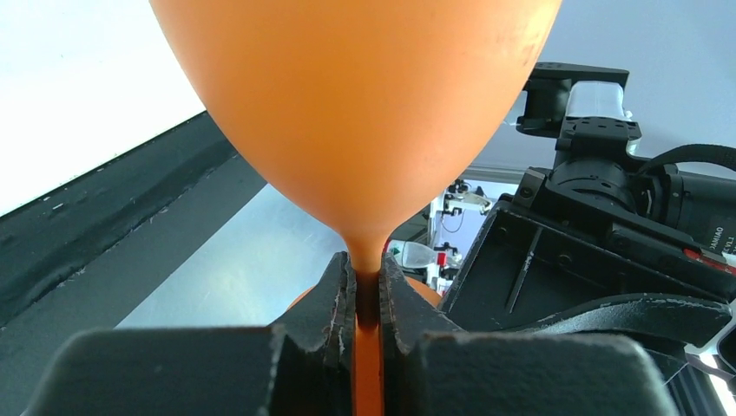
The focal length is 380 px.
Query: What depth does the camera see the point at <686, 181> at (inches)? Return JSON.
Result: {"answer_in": 9}
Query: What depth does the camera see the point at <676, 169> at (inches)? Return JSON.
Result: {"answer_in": 9}
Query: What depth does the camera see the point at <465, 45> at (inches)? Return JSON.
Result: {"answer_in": 3}
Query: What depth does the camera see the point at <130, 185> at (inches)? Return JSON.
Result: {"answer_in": 13}
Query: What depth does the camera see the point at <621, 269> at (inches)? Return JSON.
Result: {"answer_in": 7}
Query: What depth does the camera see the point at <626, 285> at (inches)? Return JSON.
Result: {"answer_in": 7}
